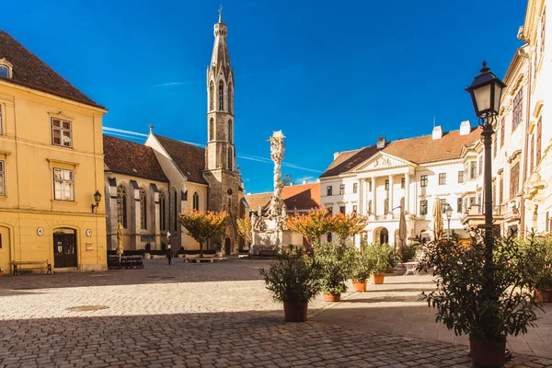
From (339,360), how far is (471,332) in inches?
69.4

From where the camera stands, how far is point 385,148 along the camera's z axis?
57312 millimetres

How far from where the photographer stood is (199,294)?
41.5 ft

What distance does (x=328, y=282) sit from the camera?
10.1 metres

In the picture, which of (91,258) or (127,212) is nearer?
(91,258)

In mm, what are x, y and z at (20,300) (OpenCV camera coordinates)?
(-7217, 3290, 11367)

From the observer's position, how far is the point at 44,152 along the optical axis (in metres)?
20.6

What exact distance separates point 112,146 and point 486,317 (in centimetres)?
4656

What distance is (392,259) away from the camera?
17953 mm

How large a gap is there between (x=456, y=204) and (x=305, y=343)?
45.8 m

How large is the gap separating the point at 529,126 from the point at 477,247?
15.2m

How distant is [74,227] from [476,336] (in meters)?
21.2

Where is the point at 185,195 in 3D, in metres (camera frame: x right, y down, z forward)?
(-10.83, 1.37, 48.06)

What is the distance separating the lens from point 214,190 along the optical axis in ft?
170

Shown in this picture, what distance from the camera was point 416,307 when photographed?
9.42m

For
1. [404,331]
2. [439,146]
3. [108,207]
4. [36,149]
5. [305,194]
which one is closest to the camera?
[404,331]

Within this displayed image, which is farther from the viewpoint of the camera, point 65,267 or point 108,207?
point 108,207

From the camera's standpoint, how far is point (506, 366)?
16.7 ft

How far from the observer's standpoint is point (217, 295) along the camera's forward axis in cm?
1241

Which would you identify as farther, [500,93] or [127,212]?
[127,212]

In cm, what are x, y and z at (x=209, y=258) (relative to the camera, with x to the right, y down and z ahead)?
(-557, 619, 3359)

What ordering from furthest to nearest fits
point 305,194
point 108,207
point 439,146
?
1. point 305,194
2. point 439,146
3. point 108,207

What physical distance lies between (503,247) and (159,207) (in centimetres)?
4548
